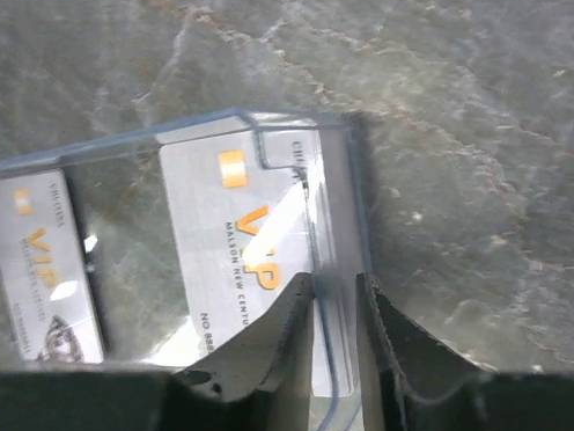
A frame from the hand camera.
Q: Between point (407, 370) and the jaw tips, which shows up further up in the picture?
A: The jaw tips.
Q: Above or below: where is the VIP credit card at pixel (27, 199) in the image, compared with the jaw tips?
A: Above.
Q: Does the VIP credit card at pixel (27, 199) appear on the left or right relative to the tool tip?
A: Left.
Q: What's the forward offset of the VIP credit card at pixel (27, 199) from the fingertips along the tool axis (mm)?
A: Approx. 67 millimeters.
